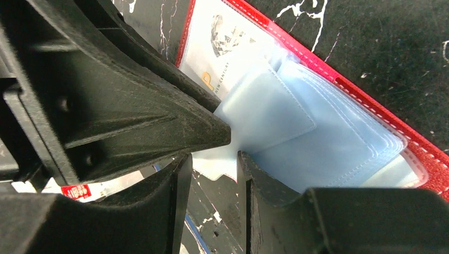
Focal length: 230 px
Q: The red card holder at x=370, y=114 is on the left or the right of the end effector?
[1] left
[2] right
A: [2]
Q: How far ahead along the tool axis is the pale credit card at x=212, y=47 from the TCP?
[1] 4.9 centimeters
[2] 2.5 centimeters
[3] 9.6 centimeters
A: [1]
